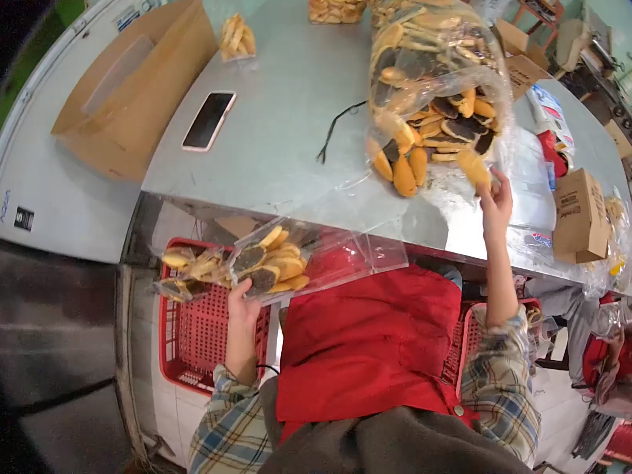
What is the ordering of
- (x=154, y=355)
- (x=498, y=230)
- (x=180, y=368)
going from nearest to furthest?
(x=498, y=230) < (x=180, y=368) < (x=154, y=355)

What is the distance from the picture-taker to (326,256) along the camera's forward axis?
500 mm

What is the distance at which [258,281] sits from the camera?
1.278ft

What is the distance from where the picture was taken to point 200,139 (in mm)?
470

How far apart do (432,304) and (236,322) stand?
1.395 feet

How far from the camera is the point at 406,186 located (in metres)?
0.43

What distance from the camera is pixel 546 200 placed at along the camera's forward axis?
433 millimetres

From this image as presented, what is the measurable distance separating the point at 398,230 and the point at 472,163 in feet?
0.62

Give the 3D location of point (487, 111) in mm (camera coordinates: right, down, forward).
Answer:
(360, -279, 375)

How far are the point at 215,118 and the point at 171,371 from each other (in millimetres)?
949

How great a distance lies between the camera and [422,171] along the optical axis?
44.9 centimetres

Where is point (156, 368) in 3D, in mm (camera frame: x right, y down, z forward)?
(-901, 704, 974)

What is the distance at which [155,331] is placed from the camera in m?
0.96

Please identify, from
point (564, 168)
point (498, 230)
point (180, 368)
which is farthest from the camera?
point (180, 368)

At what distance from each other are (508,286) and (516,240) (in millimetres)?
216

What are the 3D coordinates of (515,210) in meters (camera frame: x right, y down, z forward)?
(0.476, -0.066, 0.435)

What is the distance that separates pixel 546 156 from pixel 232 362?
94.9 cm

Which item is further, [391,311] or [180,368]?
[180,368]

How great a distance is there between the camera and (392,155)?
1.430 ft

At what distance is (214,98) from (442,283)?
2.456 ft

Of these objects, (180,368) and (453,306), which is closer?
(453,306)

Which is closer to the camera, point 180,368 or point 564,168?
point 564,168

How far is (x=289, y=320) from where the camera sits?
0.49m
